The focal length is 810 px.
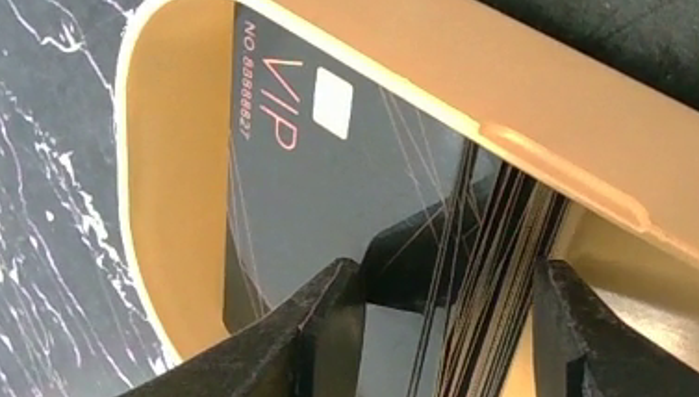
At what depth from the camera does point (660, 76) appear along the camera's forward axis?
128 millimetres

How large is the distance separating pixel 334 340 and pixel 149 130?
0.238 feet

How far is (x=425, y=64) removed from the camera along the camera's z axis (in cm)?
11.5

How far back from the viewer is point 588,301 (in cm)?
11.3

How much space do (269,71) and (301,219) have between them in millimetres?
30

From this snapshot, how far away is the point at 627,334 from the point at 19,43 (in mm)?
253

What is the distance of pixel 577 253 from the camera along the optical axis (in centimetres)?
15.0

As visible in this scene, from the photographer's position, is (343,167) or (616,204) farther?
(343,167)

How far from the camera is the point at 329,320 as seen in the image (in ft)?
0.375

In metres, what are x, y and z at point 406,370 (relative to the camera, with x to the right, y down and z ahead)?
(0.012, 0.033, 0.156)

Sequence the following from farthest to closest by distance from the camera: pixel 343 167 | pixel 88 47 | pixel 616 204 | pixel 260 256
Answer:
pixel 88 47 > pixel 260 256 > pixel 343 167 > pixel 616 204

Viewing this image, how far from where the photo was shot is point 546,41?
0.128 m

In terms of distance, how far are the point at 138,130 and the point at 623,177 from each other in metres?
0.105

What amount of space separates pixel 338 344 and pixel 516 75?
0.155ft

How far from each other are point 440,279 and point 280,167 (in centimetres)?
4.0

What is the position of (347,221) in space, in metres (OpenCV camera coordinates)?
(0.000, 0.004, 0.152)

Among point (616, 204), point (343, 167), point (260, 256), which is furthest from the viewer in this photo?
point (260, 256)

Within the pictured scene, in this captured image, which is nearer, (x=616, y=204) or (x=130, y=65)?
(x=616, y=204)

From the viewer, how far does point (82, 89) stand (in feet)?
0.896

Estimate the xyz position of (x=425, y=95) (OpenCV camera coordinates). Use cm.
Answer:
(1.0, -1.4, 10.8)

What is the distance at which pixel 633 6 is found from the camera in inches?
4.99

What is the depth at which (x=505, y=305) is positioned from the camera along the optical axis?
0.154 metres
